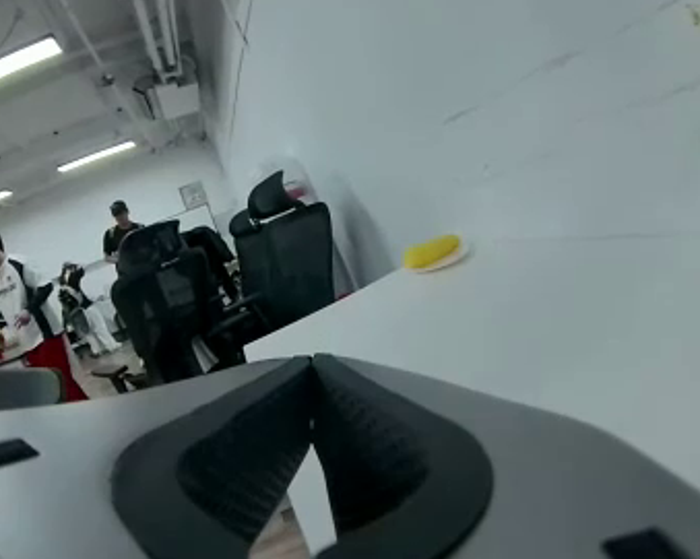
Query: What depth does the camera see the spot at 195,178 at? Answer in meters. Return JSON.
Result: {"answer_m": 4.52}
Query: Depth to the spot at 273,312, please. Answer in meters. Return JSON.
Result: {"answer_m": 1.84}
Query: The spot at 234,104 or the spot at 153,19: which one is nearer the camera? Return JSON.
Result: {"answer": "spot at 153,19"}
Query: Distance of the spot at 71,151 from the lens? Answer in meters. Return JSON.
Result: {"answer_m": 3.39}
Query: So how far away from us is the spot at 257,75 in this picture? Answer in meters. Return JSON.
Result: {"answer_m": 1.62}
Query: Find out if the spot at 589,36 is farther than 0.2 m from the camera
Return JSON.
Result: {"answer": true}
